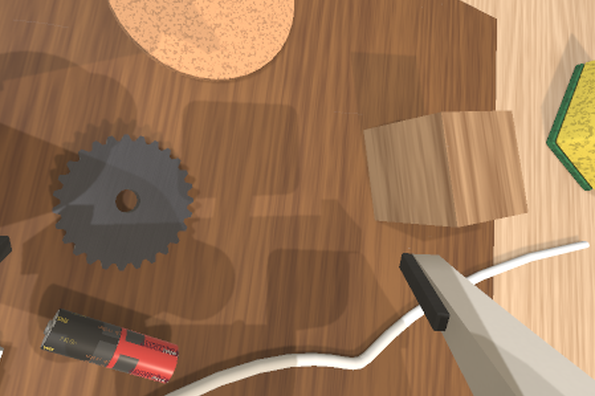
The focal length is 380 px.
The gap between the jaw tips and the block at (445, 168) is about 0.131 m.
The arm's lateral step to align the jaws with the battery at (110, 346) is 0.042 m to the left.
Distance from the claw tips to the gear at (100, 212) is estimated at 0.076 m.
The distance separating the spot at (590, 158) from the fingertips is 0.328 m.
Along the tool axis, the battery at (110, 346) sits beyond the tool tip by 0.030 m.
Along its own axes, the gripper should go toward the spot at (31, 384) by 0.072 m to the left and 0.078 m down.
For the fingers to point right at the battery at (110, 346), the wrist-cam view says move down.
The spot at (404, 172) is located 0.139 m from the end effector's fingertips.
